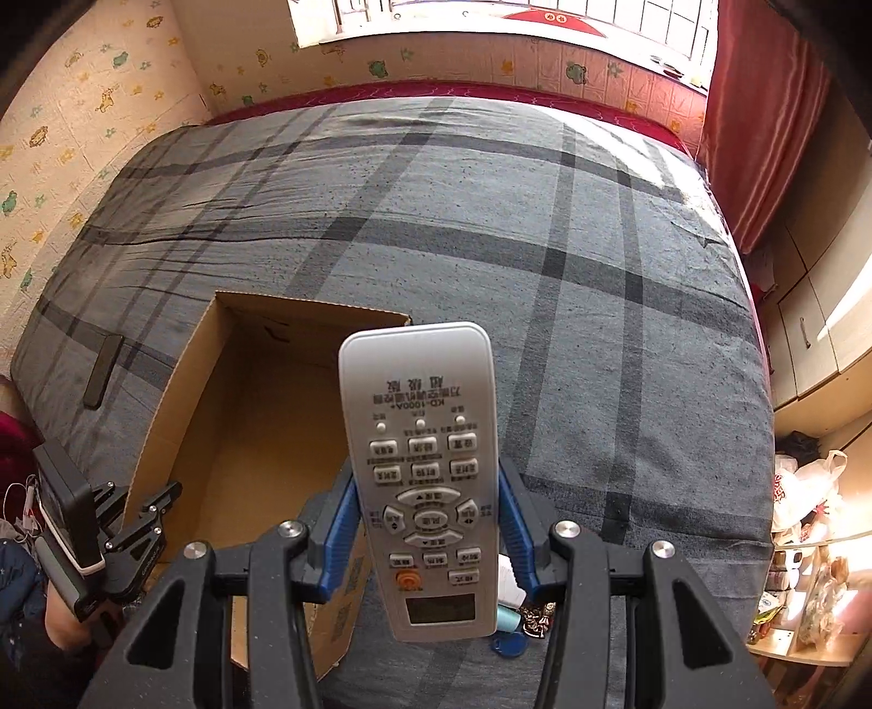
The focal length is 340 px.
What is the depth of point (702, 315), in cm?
34.8
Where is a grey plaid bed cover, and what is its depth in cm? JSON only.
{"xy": [570, 235], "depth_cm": 42.3}
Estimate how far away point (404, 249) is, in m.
0.431
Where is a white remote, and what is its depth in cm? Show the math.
Location: (419, 390)
Opposite edges: (357, 489), (497, 477)
Apparent size = sqrt((497 - 357)^2 + (489 - 477)^2) = 141 px
Real size: about 4.3 cm
Distance = focal length * real size / apparent size = 340 * 4.3 / 141 = 10.4 cm
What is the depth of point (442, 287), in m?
0.400
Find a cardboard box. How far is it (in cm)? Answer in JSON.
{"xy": [246, 424], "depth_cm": 34.1}
